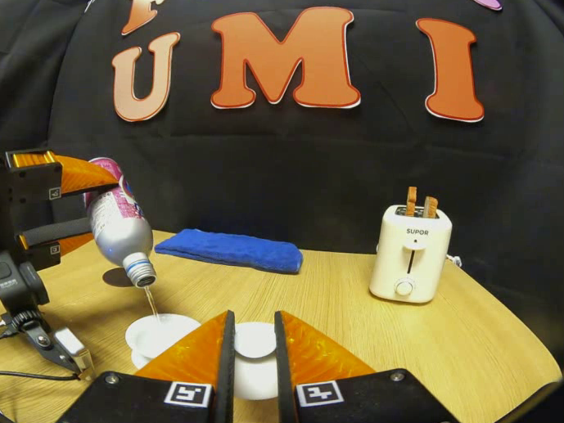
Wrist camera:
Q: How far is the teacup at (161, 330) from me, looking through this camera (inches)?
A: 8.5 inches
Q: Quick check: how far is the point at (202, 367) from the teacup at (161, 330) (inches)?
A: 6.6 inches
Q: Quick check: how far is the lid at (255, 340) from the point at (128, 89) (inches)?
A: 33.9 inches
